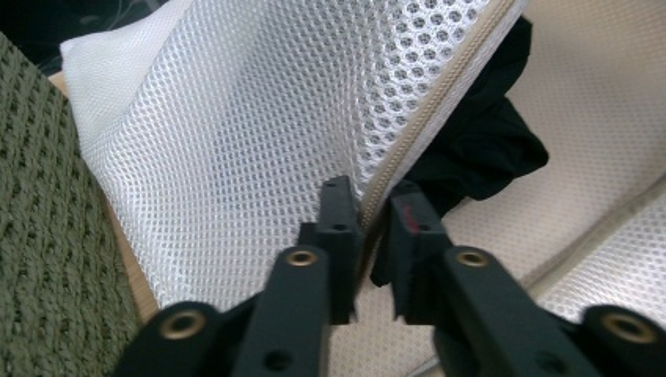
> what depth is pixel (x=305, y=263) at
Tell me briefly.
Around 7.0 centimeters.
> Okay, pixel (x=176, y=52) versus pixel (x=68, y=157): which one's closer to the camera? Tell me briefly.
Closer: pixel (x=176, y=52)
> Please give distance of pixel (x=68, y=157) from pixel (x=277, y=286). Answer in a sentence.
I'd say 24.1 centimeters.
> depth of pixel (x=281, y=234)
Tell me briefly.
Roughly 15.3 centimeters from the viewpoint.
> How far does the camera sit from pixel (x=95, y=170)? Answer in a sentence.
That's 22.1 centimeters.
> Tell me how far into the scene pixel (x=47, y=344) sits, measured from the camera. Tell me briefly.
About 12.4 centimeters from the camera.
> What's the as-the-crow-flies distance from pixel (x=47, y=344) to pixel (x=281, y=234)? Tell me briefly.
About 9.4 centimeters.
